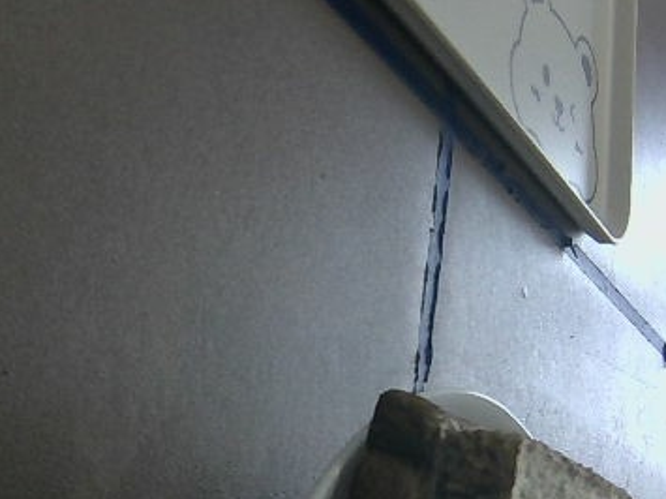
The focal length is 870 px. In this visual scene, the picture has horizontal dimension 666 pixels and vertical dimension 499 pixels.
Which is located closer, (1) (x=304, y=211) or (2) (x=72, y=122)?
(2) (x=72, y=122)

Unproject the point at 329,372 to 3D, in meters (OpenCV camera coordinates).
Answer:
(-0.001, 0.035, 0.245)

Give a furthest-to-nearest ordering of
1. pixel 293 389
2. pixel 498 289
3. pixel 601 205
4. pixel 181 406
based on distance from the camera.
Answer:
pixel 601 205
pixel 498 289
pixel 293 389
pixel 181 406

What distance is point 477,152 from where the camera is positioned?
34.3 centimetres

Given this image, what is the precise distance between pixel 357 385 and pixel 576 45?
0.875 feet

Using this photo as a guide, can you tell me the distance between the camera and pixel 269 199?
0.232 meters

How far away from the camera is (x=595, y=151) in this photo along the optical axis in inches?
18.00

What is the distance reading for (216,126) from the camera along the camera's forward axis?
0.713 feet

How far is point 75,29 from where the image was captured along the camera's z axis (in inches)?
7.25

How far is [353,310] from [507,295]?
0.114 meters

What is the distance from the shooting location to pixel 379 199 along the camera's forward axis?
10.97 inches

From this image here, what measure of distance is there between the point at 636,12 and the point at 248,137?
1.353 feet

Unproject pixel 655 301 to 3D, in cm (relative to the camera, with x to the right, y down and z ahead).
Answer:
(19.9, 3.2, 54.1)

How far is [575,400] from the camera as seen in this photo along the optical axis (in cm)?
40.9

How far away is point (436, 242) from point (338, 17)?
3.30 inches

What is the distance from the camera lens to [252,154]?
0.228 m

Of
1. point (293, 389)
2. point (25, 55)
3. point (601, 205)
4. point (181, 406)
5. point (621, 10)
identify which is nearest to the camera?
point (25, 55)

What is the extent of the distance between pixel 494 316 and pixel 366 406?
100mm

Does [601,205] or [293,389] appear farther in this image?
[601,205]

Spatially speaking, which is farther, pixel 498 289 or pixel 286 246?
pixel 498 289

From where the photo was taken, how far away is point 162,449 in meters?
0.189

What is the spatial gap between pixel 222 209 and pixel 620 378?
1.058 ft

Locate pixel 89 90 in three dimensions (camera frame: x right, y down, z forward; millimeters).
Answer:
(-51, -33, 185)
